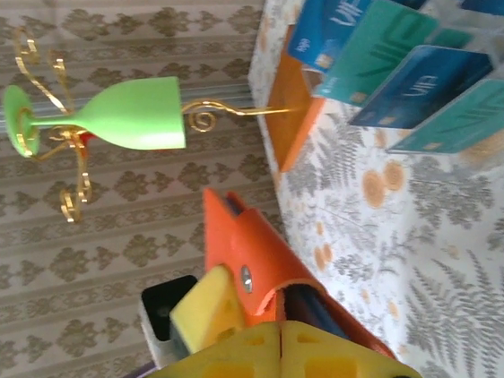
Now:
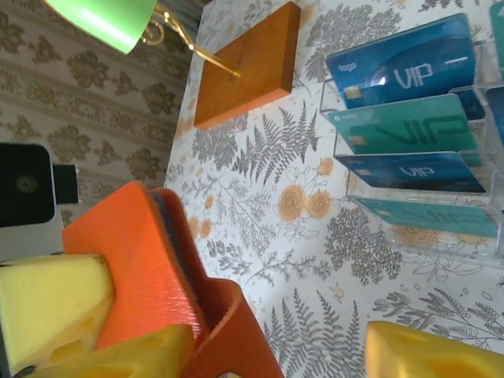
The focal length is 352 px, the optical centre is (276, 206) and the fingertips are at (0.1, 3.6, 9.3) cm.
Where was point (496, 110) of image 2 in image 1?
out of view
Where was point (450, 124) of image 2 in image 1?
[403, 23]
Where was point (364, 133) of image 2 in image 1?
[355, 87]
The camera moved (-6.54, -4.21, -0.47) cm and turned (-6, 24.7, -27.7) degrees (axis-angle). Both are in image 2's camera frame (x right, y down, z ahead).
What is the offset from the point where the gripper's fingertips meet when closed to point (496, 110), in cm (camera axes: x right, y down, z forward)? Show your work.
Same point in image 1: out of view, so can't triangulate
Depth by eye ~ 16.6 cm
Right of the camera = (x - centre x) * depth / focal length = (496 - 276) * 16.6 / 352 = 10.4 cm
Down from the camera = (y - centre y) * depth / focal length = (110 - 206) * 16.6 / 352 = -4.5 cm
Offset = (right, down, depth) - fingertips = (10.4, -4.5, 16.6) - (0.1, 3.6, 9.3) = (10.3, -8.1, 7.3) cm
Would the fingertips close on that exact spot? no
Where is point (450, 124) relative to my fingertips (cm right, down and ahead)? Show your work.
Same point in image 1: (403, 23)
Lens distortion: small
Corrected for the turn = (403, 23) rotated by (6, -24.7, 27.7) degrees = (328, 39)
Disparity in x = 328 - 450 = -122 px
Pixels from centre = 328 - 276 = 52 px
Depth = (focal length * move right - pixels from centre * move ahead) / disparity = (352 * (-6.54) - 52 * (-0.47)) / (-122) = (-2302.08 - (-24.44)) / (-122) = -2277.64 / (-122) = 18.7 cm
Right of the camera ~ 9.4 cm
Down from the camera ~ -4.4 cm
Offset = (right, down, depth) - fingertips = (9.4, -4.4, 18.7) - (0.1, 3.6, 9.3) = (9.3, -8.0, 9.4) cm
Would the fingertips close on that exact spot? no
